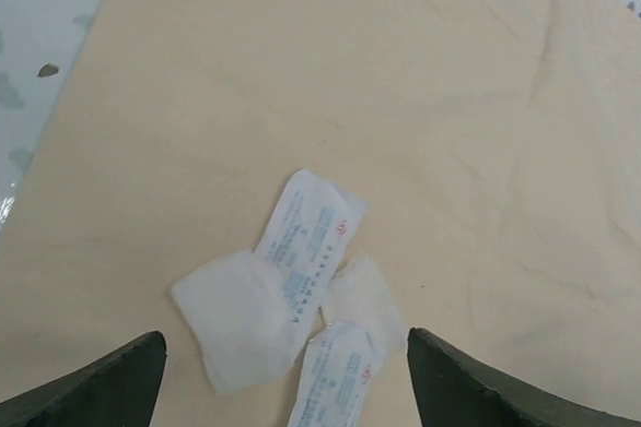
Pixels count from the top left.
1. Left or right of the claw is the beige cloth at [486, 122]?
right
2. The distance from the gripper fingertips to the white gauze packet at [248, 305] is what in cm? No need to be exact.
9
